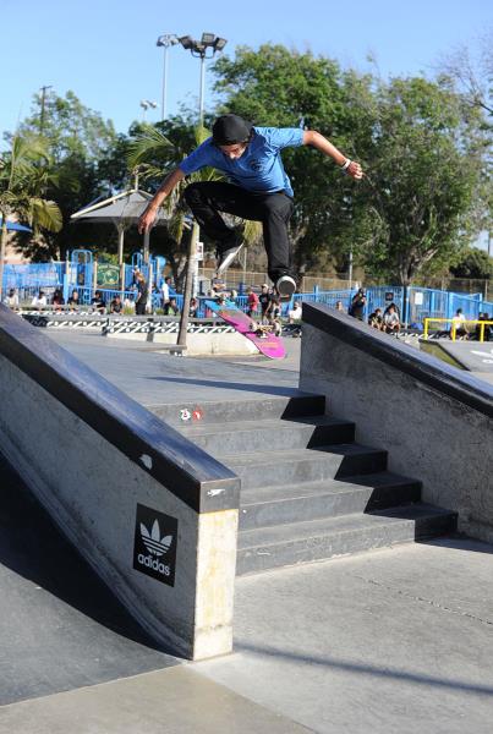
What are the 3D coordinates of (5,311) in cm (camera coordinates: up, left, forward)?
(37, 159, 576)

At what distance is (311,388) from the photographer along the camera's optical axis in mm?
7043

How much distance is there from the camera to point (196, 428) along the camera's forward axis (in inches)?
231

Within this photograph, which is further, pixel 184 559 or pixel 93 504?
pixel 93 504

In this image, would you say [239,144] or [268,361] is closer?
[239,144]

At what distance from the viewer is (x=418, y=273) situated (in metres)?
49.1

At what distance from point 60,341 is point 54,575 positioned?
7.56 m

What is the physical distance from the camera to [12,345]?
5242mm

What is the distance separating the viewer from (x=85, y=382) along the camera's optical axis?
462cm

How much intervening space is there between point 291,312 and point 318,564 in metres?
25.1

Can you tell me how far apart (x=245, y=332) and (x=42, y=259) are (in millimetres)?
41847

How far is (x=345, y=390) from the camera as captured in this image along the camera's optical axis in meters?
6.75

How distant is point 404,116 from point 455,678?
42.9 m

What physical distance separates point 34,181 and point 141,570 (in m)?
19.7

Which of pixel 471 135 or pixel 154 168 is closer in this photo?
pixel 154 168

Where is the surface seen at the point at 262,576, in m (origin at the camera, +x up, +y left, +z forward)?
(-1.18, -0.09, 4.91)

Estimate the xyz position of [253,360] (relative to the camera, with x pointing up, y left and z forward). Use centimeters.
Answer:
(16, -18, 2095)

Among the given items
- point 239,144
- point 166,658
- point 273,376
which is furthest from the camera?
point 273,376

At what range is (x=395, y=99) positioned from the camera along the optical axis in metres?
44.4

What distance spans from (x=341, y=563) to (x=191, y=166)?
10.5 feet

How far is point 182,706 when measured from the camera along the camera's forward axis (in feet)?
10.7

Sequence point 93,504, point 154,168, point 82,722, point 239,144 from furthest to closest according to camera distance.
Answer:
point 154,168, point 239,144, point 93,504, point 82,722

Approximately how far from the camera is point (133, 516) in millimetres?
4145
